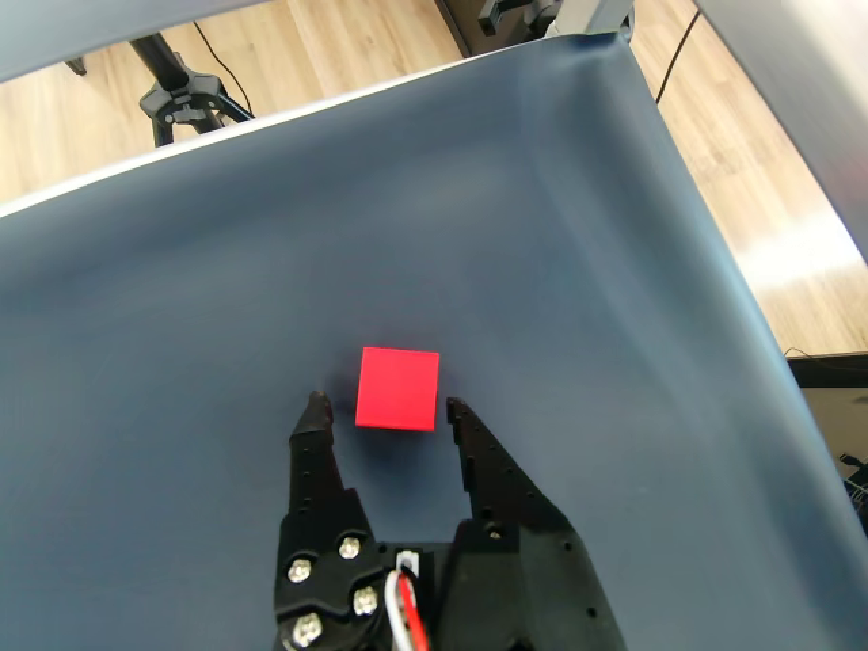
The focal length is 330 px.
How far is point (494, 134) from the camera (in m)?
0.165
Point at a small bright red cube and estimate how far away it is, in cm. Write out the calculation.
Location: (414, 403)
Edge pixels: (394, 429), (400, 350)
Size in the image = √((400 - 394)² + (429 - 350)²) = 79 px
Actual size ≈ 3.0 cm
Depth = focal length · actual size / size in the image = 330 · 3.0 / 79 = 12.5 cm
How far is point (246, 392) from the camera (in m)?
0.143
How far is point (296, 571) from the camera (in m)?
0.073
